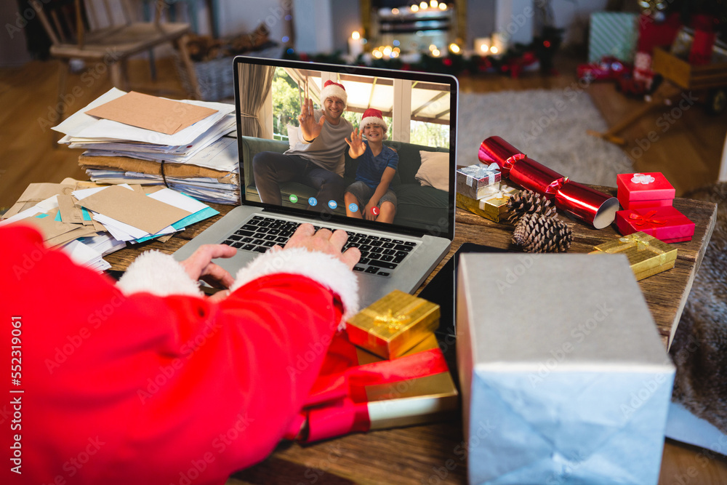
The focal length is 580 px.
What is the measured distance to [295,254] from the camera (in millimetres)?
716

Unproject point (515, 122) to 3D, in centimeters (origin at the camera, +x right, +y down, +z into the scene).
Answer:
(86, -68, 327)

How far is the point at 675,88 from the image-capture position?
295cm

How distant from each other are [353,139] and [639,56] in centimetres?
316

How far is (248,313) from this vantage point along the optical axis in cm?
60

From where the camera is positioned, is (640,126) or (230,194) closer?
(230,194)

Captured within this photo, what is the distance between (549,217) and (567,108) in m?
2.77

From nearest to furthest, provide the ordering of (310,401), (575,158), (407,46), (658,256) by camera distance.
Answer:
(310,401)
(658,256)
(575,158)
(407,46)

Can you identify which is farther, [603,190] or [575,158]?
[575,158]

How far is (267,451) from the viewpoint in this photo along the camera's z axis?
1.88 feet

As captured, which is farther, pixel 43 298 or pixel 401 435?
pixel 401 435

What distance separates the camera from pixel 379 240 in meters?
0.95

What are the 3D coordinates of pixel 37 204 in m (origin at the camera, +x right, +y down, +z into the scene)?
(-0.59, -0.07, 1.05)

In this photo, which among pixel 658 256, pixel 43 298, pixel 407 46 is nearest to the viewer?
pixel 43 298

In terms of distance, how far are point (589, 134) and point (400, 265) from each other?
2.55 meters

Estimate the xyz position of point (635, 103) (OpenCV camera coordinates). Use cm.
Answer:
(159, -81, 340)

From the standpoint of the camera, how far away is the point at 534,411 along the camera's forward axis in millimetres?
529

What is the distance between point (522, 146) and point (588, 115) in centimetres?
59

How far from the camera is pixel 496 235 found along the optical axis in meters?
0.99

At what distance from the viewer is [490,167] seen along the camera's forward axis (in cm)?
107

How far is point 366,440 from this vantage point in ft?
2.07

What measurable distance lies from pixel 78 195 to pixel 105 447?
68cm

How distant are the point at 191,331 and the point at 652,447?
437 millimetres
